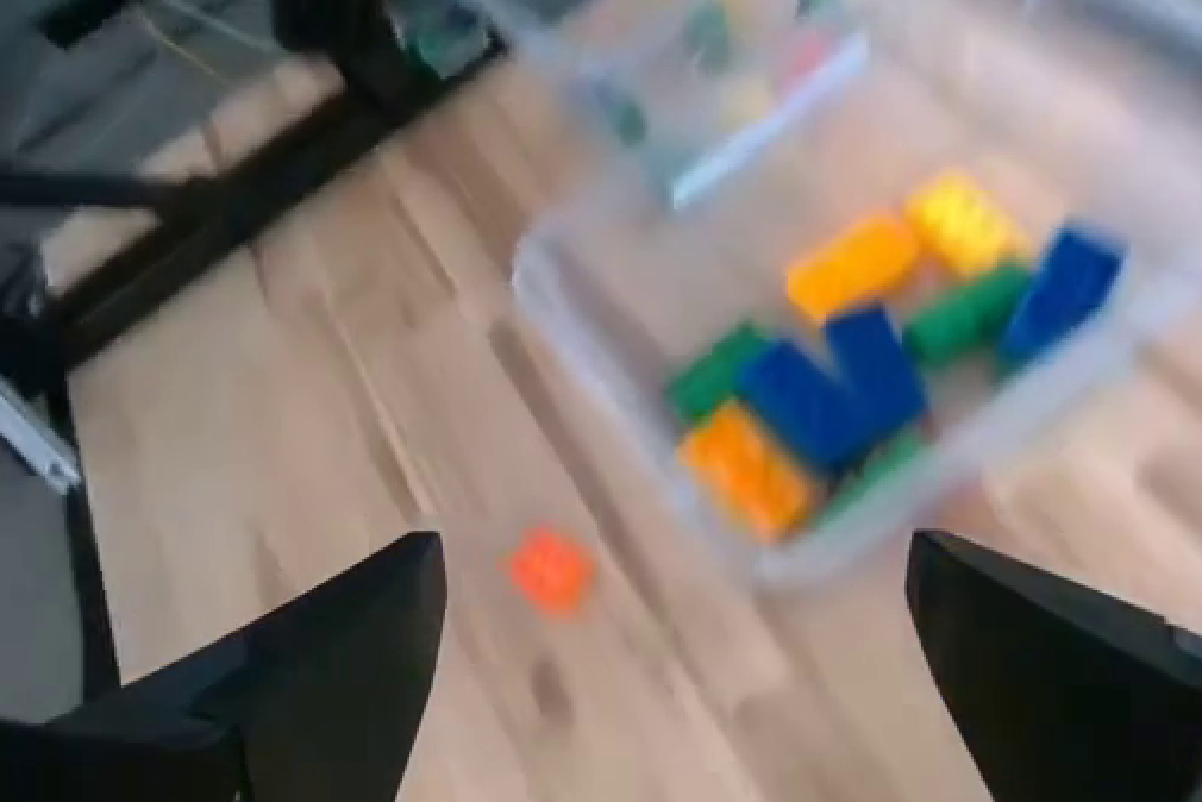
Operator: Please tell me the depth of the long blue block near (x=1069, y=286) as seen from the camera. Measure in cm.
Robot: 35.1 cm
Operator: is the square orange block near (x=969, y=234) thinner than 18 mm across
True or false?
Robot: false
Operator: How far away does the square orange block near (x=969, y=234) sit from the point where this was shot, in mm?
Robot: 404 mm
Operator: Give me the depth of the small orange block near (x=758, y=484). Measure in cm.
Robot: 39.4 cm
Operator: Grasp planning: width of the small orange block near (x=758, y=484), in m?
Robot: 0.042 m
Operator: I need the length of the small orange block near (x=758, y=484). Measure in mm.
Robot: 70 mm
